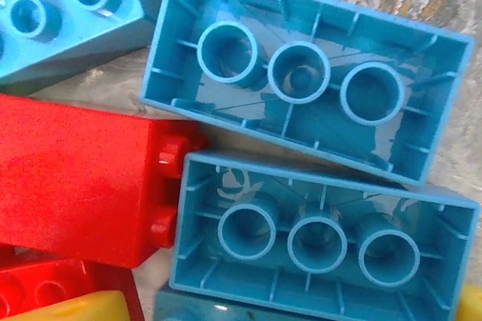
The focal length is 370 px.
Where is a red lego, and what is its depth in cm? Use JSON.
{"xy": [77, 182], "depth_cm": 7.6}
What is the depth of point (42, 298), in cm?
9.5
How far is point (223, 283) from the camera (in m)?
0.081
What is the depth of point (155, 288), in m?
0.112
